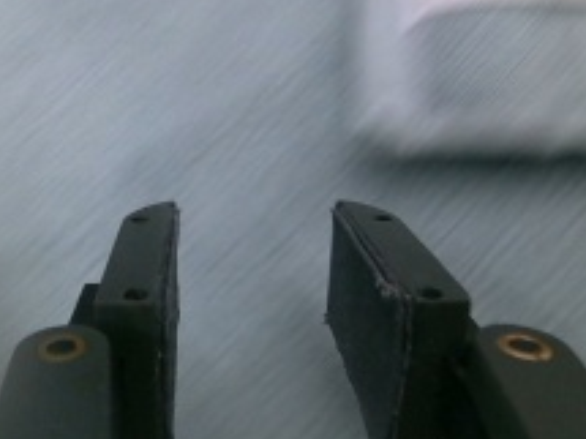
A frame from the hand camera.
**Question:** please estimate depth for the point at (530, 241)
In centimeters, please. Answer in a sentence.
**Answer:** Relative to the camera, the point at (530, 241) sits at a depth of 15.2 centimeters.

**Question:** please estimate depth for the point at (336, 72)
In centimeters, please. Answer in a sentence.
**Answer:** Relative to the camera, the point at (336, 72) sits at a depth of 18.4 centimeters.

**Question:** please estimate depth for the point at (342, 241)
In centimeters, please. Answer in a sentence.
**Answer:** Relative to the camera, the point at (342, 241) sits at a depth of 9.8 centimeters.

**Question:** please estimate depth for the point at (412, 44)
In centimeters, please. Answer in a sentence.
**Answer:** Relative to the camera, the point at (412, 44) sits at a depth of 18.6 centimeters.

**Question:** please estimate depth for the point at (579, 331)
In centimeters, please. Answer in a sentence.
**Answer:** Relative to the camera, the point at (579, 331) sits at a depth of 13.9 centimeters.

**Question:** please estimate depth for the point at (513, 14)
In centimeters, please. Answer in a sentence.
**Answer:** Relative to the camera, the point at (513, 14) sits at a depth of 18.9 centimeters.

